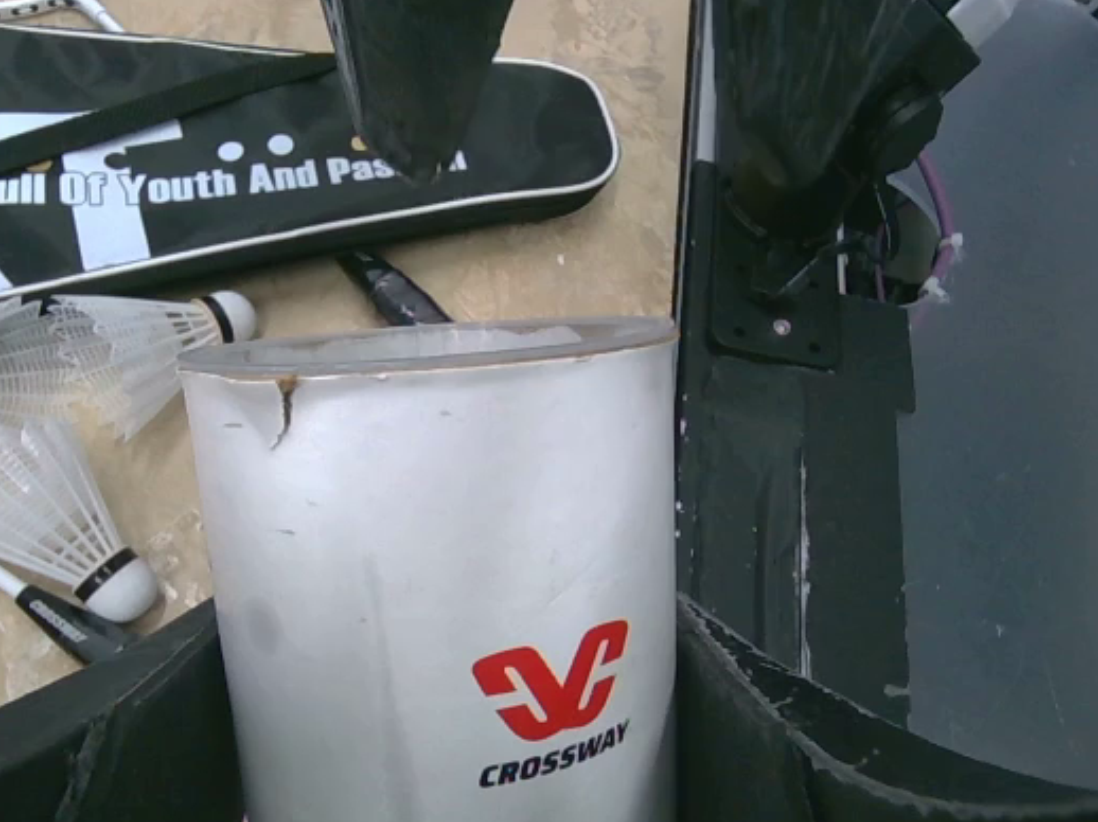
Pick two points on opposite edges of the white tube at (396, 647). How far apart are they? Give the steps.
True span: about 5.7 cm
Edge pixels: (223, 649), (672, 645)
Span in the image = sqrt((672 - 223)^2 + (649 - 645)^2) = 449 px
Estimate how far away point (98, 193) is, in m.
0.377
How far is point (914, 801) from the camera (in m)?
0.062
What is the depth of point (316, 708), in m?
0.093
